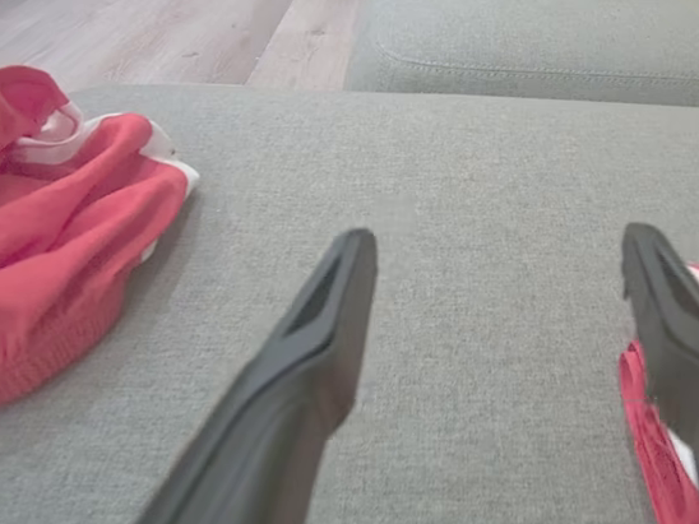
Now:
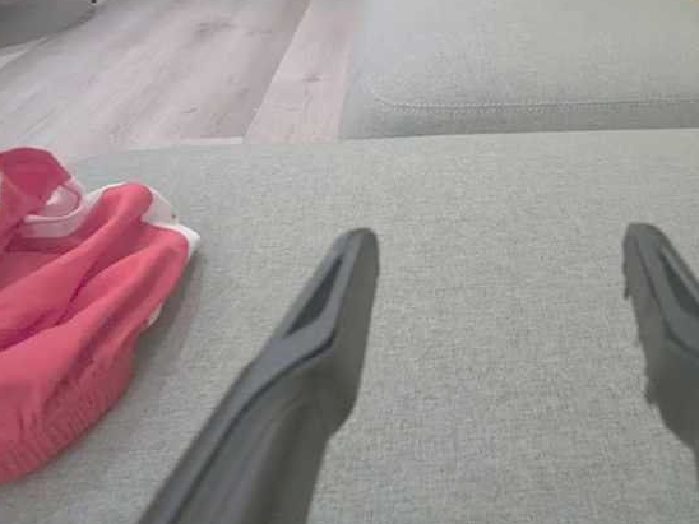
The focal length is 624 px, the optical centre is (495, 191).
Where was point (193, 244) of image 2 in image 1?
[192, 181]
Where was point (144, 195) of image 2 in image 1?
[144, 127]
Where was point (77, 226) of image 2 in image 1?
[72, 154]
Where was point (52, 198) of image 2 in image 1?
[48, 123]
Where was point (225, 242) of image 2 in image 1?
[225, 183]
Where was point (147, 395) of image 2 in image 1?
[137, 332]
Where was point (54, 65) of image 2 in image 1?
out of view
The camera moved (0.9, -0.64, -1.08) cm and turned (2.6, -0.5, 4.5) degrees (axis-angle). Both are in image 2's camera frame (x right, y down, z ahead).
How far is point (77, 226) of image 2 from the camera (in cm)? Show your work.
Match in image 1: (72, 154)
Lens distortion: too large to triangulate
Estimated depth ≈ 30.5 cm
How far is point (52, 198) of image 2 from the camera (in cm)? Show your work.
Match in image 1: (48, 123)
Lens distortion: too large to triangulate
Estimated depth ≈ 30.2 cm
